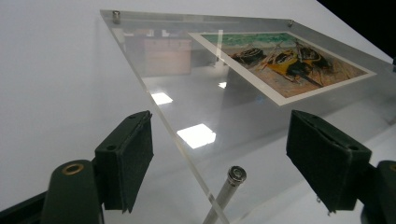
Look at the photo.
more distant: the surface at x=125, y=91 or the surface at x=199, y=200	The surface at x=125, y=91.
the surface at x=93, y=21 camera depth	220 millimetres.
the surface at x=80, y=62/the surface at x=286, y=16 farther from lens	The surface at x=286, y=16.
depth to the surface at x=107, y=151	63 millimetres.
